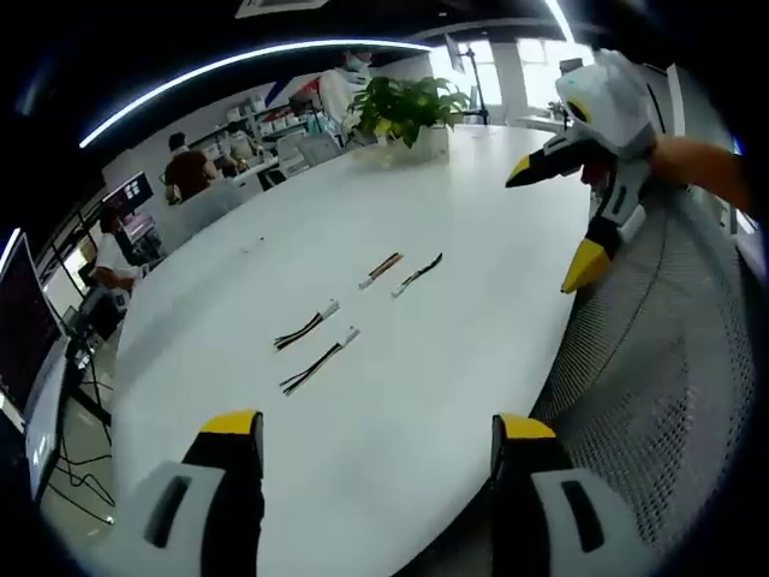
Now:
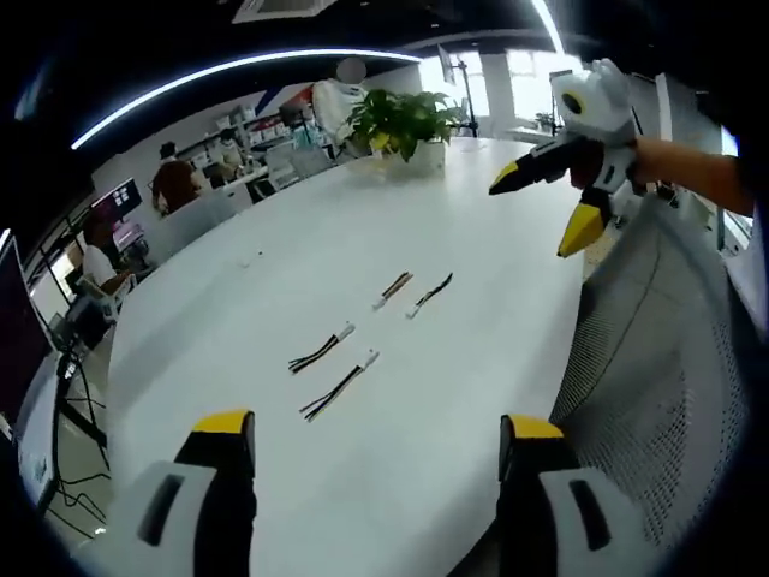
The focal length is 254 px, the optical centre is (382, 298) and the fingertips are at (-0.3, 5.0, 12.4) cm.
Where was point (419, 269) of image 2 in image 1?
[410, 250]
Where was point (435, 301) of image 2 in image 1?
[423, 280]
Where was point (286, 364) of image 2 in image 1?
[271, 341]
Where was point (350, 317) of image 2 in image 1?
[335, 295]
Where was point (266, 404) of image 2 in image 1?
[251, 382]
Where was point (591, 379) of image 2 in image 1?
[587, 369]
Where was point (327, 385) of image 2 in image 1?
[307, 361]
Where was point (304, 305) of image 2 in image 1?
[295, 286]
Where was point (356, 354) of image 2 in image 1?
[337, 331]
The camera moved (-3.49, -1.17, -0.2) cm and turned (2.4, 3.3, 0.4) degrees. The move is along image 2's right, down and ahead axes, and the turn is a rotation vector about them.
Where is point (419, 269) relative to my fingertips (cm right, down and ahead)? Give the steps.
In image 1: (410, 250)
Lens distortion: small
With the camera's turn undone = (410, 250) rotated by (-2.4, -3.3, -0.4) degrees = (395, 261)
Parallax in x = 395 - 419 = -24 px
Pixels from centre = 395 - 382 = 13 px
Depth = (focal length · move right - pixels from centre · move ahead) / parallax = (254 · (-3.49) - 13 · (-0.2)) / (-24) = (-886.46 - (-2.6)) / (-24) = -883.86 / (-24) = 36.8 cm
Right of the camera = (x - centre x) · depth / focal length = (419 - 382) · 36.8 / 254 = 5.4 cm
Down from the camera = (y - centre y) · depth / focal length = (269 - 298) · 36.8 / 254 = -4.2 cm
Offset = (right, down, depth) - fingertips = (5.4, -4.2, 36.8) - (-0.3, 5.0, 12.4) = (5.7, -9.2, 24.4) cm
Between the fingers? no
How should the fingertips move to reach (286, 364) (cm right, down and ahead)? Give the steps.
In image 1: (271, 341)
Lens distortion: small
With the camera's turn undone = (271, 341) rotated by (-2.4, -3.3, -0.4) degrees = (252, 354)
Parallax in x = 252 - 286 = -34 px
Pixels from centre = 252 - 382 = -130 px
Depth = (focal length · move right - pixels from centre · move ahead) / parallax = (254 · (-3.49) - (-130) · (-0.2)) / (-34) = (-886.46 - 26) / (-34) = -912.46 / (-34) = 26.8 cm
Right of the camera ≈ -10.9 cm
Down from the camera ≈ 7.5 cm
Offset = (right, down, depth) - fingertips = (-10.9, 7.5, 26.8) - (-0.3, 5.0, 12.4) = (-10.6, 2.5, 14.4) cm
Between the fingers? no
